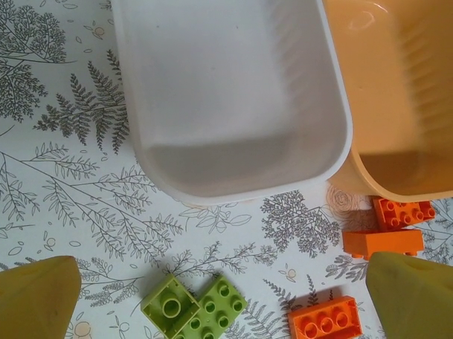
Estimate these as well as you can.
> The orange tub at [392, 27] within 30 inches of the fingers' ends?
yes
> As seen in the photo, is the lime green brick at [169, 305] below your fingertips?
Yes.
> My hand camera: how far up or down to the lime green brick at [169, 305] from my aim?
Moving 4.6 inches down aligns it.
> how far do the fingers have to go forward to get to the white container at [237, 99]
About 7.9 inches along the axis.
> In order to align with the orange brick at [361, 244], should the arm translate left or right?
Right for the orange brick at [361, 244].
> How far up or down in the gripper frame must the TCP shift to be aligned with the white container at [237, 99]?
0.2 inches up in the tool frame.
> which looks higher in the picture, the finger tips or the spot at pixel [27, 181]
In the picture, the spot at pixel [27, 181] appears higher than the finger tips.
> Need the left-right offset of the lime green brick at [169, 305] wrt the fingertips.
From here, 1.5 inches to the left.
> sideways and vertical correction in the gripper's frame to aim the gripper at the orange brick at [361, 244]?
Go 5.0 inches to the right and 4.3 inches down.
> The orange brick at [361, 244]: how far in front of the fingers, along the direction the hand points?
Looks like 5.2 inches.
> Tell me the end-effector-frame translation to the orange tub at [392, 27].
The fingertips will meet the orange tub at [392, 27] after a gripper-frame move of 8.1 inches to the right, 2.6 inches up and 12.2 inches forward.
